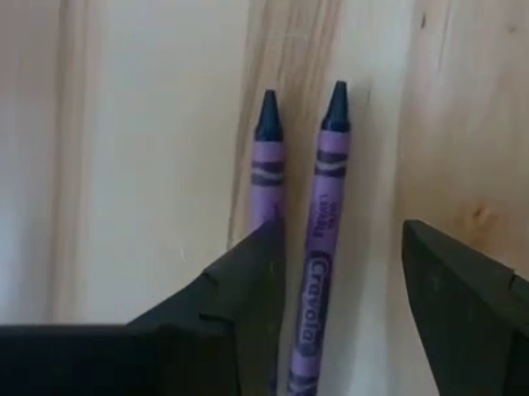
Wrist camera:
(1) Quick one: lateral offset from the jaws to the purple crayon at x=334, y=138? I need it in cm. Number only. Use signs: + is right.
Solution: -0.3
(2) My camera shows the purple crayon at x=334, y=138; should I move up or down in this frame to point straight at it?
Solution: up
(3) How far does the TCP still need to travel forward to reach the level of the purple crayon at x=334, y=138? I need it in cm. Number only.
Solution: 1.0
